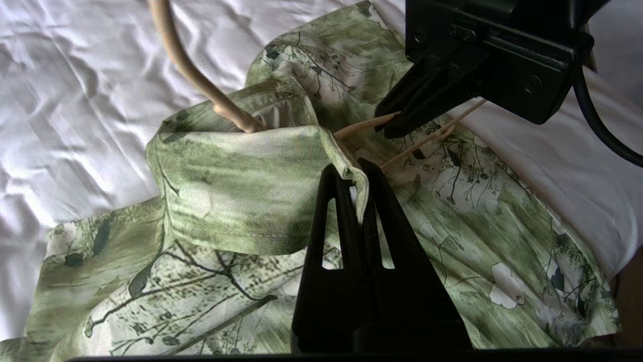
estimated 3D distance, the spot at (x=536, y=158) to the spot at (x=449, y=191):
12.3 cm.
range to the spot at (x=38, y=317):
24.6 cm.
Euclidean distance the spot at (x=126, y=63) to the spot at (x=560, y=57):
42.3 cm.
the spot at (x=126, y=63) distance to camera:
38.2 cm.
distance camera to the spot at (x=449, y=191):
35.6 cm.
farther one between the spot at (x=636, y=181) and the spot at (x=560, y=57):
The spot at (x=636, y=181).
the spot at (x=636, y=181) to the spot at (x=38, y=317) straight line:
62.6 cm.
